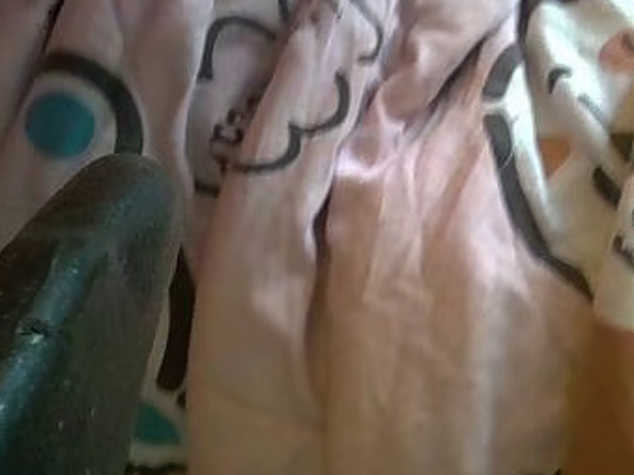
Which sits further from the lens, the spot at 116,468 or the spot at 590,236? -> the spot at 590,236
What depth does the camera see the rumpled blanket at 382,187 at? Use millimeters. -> 282 mm
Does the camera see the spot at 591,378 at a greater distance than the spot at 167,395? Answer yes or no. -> no
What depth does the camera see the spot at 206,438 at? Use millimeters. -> 298 mm
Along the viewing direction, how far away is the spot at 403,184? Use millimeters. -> 283 mm
